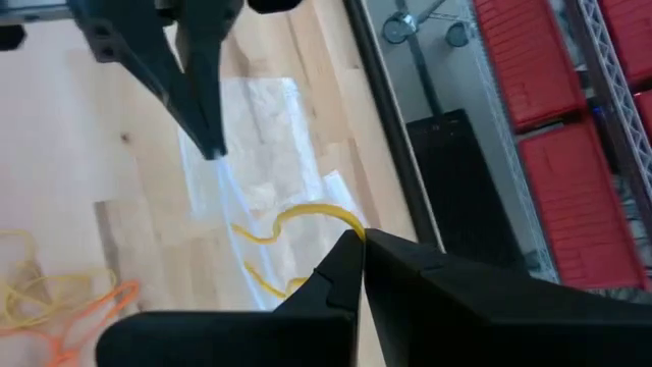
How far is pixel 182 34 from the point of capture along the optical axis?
0.529 feet

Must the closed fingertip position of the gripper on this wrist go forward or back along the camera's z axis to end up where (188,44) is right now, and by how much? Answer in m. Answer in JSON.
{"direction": "forward", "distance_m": 0.047}

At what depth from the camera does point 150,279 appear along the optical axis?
12.31 inches

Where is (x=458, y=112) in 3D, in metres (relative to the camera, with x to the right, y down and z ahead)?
(0.314, -0.174, 0.786)

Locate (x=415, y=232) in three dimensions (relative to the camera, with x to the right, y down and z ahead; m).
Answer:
(0.123, 0.067, 0.464)

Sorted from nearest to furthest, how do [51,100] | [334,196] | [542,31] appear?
[51,100] < [334,196] < [542,31]

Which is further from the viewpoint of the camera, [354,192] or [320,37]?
[320,37]

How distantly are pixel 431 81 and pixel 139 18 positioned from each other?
1654mm

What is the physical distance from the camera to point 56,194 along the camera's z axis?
29.5 cm

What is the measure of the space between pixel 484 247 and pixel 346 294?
75.5 cm

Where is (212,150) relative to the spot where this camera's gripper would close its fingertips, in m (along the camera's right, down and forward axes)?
(-0.070, -0.036, 0.059)

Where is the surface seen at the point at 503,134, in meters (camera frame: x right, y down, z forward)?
(0.630, -0.183, 1.172)

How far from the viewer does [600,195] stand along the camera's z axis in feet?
3.341

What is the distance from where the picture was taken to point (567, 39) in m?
1.056

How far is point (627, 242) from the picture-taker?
992 mm

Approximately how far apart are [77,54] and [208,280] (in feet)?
0.859

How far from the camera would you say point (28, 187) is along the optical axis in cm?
28.7

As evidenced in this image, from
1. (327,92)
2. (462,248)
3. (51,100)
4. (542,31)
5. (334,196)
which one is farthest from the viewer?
(542,31)

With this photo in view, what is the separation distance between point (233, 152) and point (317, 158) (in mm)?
104

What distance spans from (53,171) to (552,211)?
4.235 ft

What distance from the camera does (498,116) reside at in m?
1.180

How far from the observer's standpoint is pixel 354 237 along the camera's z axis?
0.097 meters

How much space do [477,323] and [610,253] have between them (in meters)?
1.316

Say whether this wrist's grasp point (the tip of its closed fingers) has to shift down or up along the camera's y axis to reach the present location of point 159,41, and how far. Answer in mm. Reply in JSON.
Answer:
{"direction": "up", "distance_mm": 83}

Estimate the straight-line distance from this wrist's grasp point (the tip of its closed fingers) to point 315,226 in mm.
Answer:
293

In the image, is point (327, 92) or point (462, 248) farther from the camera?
point (462, 248)

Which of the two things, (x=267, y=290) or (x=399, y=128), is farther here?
(x=399, y=128)
